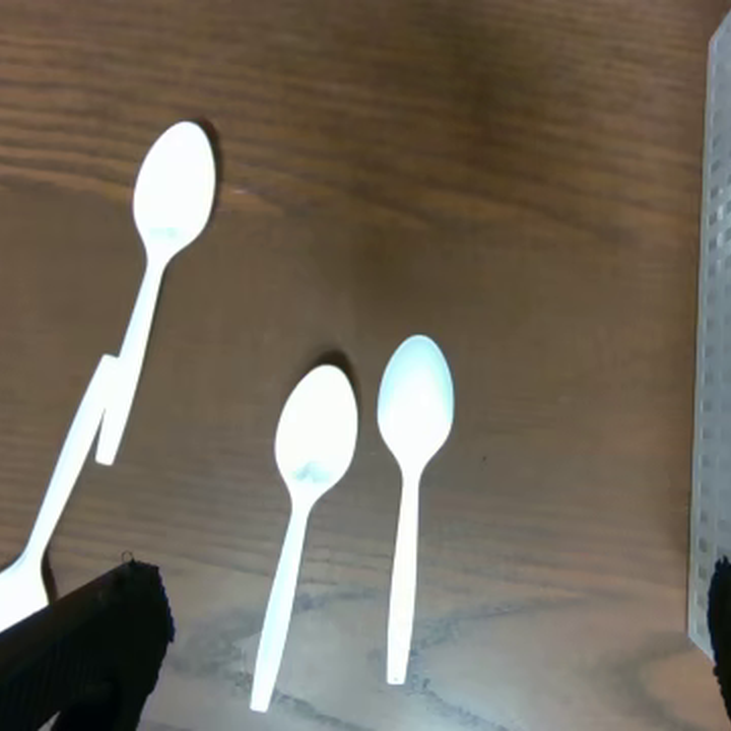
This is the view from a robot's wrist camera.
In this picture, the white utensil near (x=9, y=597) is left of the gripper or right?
Left.
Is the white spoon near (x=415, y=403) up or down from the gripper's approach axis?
Move down.
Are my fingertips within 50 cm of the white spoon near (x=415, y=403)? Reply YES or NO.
YES
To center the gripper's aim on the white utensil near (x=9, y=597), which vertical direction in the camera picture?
In the picture, down.
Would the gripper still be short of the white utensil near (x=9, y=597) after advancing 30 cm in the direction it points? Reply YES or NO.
NO
